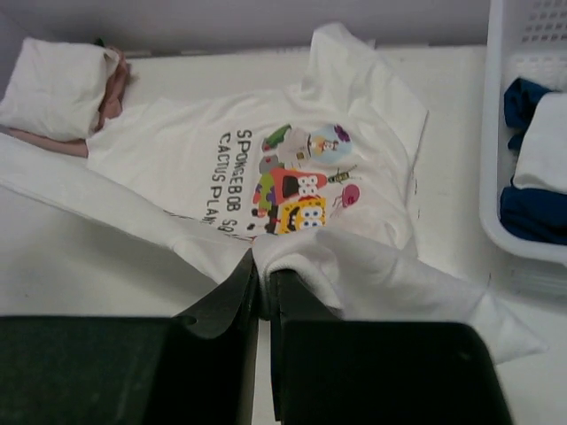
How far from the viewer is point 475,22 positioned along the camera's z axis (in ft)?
1.577

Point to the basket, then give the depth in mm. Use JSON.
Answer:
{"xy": [493, 106], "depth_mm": 345}

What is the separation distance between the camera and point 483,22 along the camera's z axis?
0.477 m

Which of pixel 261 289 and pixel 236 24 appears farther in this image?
pixel 236 24

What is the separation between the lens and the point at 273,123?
538mm

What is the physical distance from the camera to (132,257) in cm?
52.3

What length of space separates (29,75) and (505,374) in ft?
2.954

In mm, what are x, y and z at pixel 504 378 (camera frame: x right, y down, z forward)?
(20, 14, 31)

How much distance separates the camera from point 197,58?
65.6cm

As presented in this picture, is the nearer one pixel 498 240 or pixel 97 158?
pixel 498 240

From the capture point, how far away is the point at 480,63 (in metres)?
0.469

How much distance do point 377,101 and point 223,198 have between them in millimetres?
262

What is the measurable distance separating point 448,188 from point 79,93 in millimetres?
630

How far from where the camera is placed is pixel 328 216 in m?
0.450

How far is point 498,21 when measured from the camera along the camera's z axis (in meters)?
0.381

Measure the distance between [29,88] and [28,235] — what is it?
30.5cm

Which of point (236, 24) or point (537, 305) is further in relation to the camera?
point (236, 24)

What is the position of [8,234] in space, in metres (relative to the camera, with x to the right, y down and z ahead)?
(-0.505, 0.030, 0.629)
